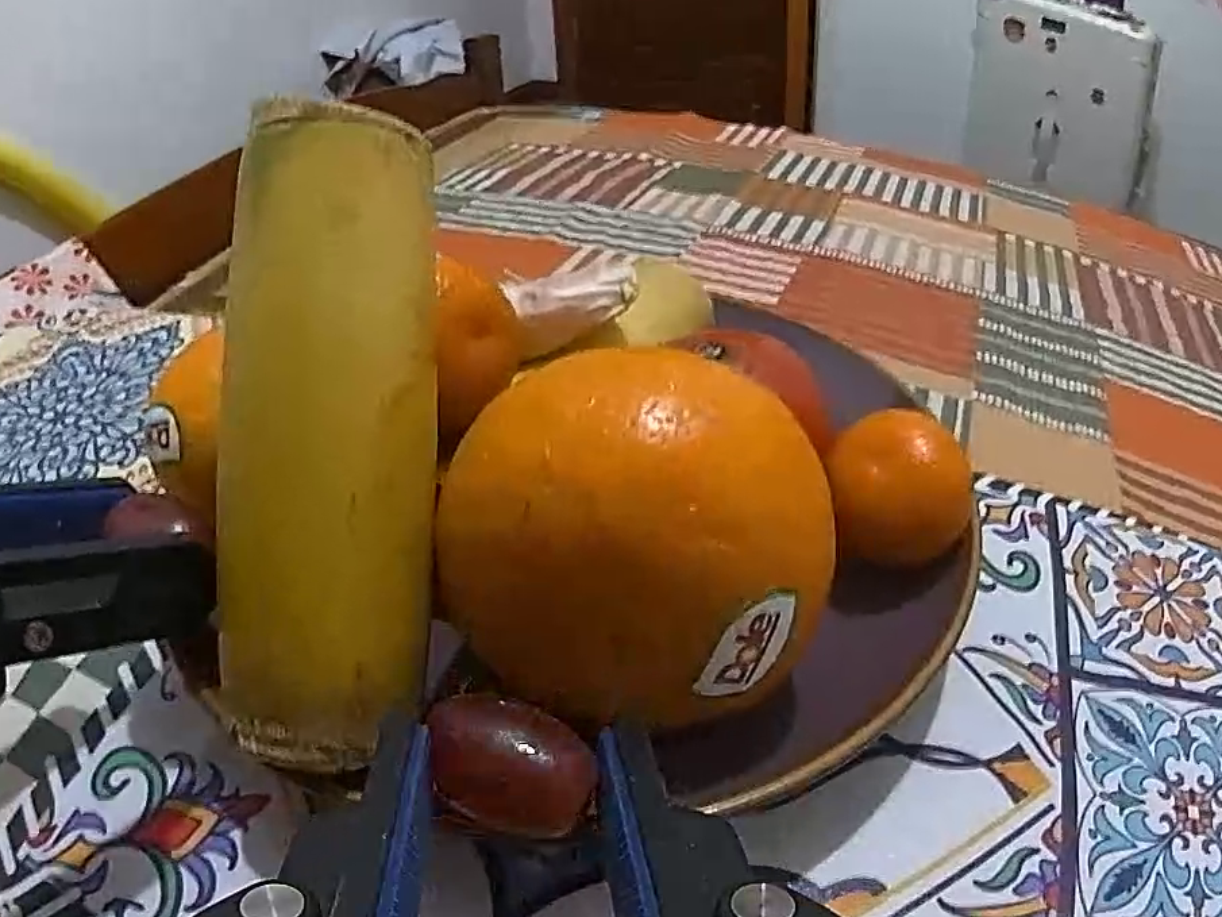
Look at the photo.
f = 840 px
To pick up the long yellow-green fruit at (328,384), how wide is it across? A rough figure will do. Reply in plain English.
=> The width of the long yellow-green fruit at (328,384) is 4 cm.
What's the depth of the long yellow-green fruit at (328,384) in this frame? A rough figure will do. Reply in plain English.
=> The image puts the long yellow-green fruit at (328,384) at a depth of 12 cm.
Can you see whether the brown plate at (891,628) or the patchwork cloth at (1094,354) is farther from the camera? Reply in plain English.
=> Between the brown plate at (891,628) and the patchwork cloth at (1094,354), the one lying at greater depth is the patchwork cloth.
